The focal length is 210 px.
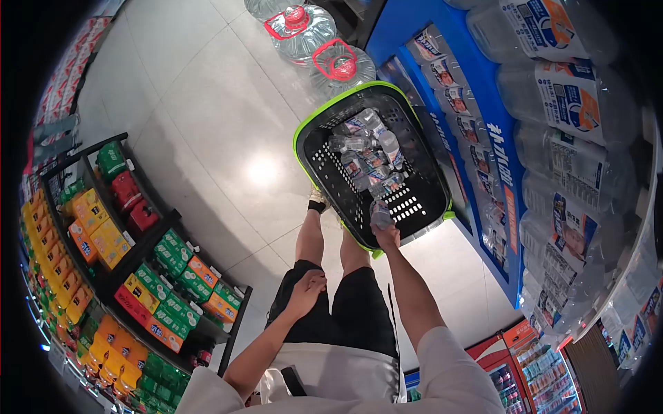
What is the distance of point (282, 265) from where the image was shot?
134.2cm

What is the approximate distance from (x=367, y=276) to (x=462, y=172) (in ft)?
1.411

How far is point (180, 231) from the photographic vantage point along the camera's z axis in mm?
1133

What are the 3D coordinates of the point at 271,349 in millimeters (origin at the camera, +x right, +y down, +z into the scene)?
(-160, 278, 384)

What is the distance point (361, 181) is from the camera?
92.1 centimetres

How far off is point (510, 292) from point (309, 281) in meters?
0.556

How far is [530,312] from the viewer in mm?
353

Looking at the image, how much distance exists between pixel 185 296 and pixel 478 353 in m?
3.023

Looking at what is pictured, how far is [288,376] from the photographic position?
1.123 ft

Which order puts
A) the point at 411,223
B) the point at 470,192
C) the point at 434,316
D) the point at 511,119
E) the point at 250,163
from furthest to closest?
the point at 250,163 > the point at 411,223 > the point at 470,192 > the point at 434,316 > the point at 511,119

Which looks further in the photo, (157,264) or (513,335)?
(513,335)

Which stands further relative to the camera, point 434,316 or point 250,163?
point 250,163

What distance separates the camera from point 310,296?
0.441 metres

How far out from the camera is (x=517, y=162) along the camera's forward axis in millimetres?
232

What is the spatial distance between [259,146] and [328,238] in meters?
0.589

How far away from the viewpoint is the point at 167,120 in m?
0.824

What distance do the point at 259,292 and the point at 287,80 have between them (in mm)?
1422

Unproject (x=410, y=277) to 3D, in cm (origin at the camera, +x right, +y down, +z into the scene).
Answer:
(15.4, 13.3, 47.9)

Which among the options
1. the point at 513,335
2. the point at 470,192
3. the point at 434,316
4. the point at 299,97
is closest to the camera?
the point at 434,316

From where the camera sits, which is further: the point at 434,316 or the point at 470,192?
the point at 470,192

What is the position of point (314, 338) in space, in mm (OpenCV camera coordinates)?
(-72, 276, 445)

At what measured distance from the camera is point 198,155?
3.067 feet

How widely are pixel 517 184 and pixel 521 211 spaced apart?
5.5cm
